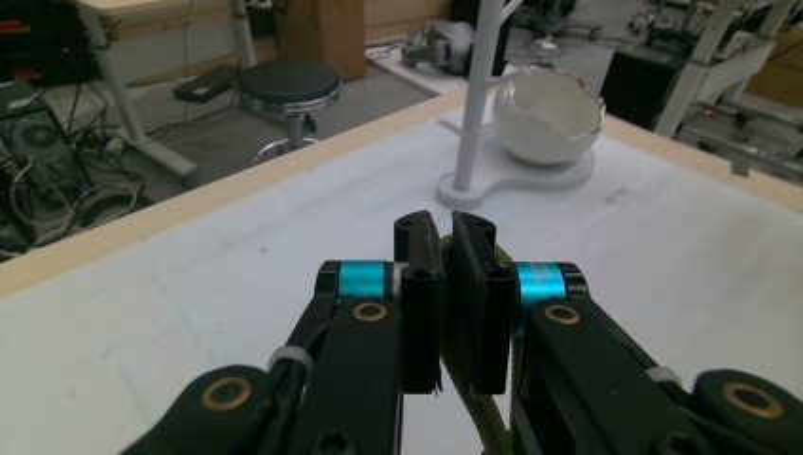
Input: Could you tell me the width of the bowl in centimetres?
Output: 13.7
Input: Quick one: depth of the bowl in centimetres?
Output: 47.7
